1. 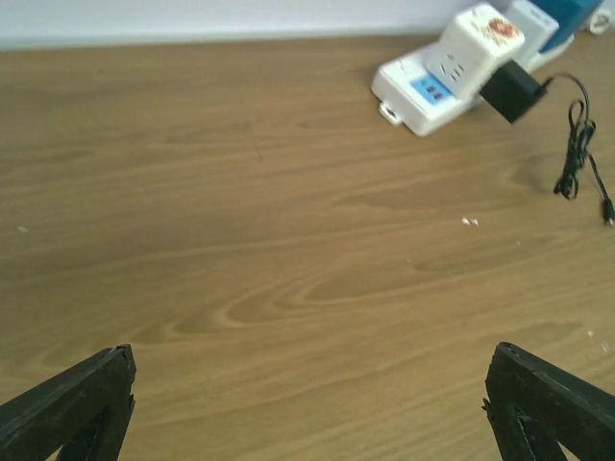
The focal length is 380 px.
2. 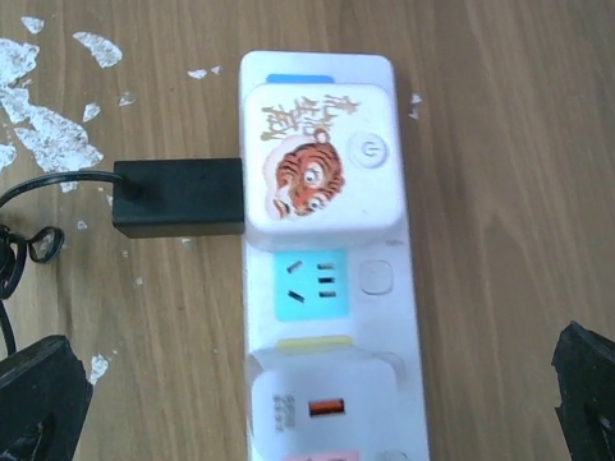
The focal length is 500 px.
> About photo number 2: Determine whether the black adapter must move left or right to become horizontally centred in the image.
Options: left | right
right
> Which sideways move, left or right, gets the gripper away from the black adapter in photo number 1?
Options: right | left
left
